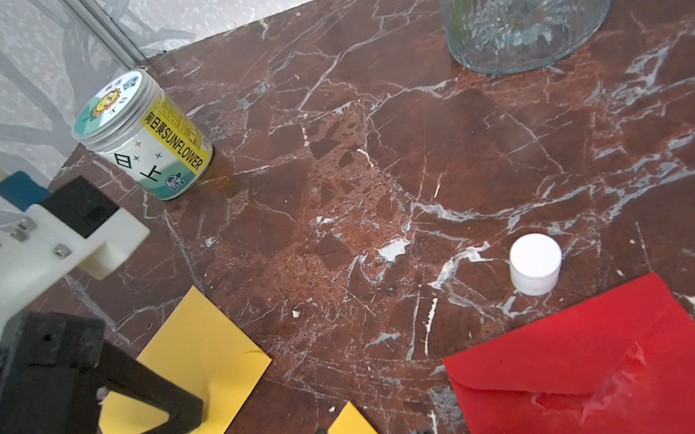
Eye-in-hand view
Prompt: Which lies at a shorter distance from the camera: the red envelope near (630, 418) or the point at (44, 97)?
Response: The red envelope near (630, 418), by the look of it.

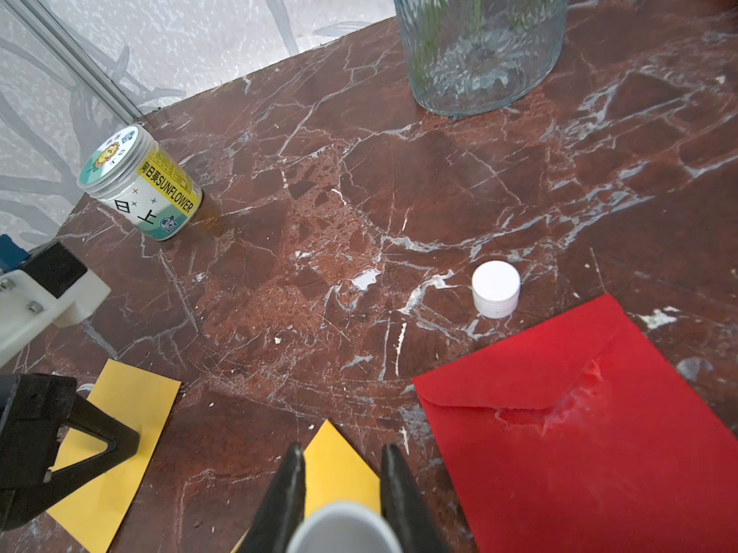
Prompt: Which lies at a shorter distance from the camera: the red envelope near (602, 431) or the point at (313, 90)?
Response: The red envelope near (602, 431), by the look of it.

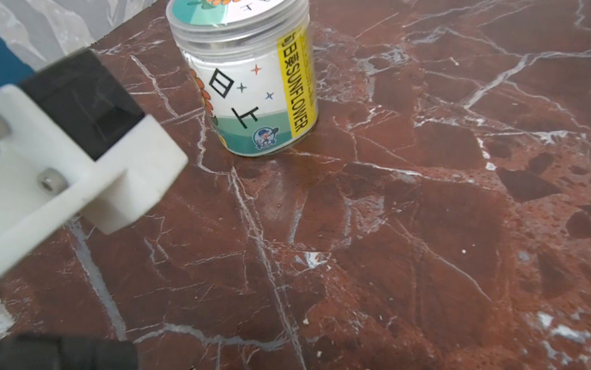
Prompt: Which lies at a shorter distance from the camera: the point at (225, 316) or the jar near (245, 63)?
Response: The point at (225, 316), by the look of it.

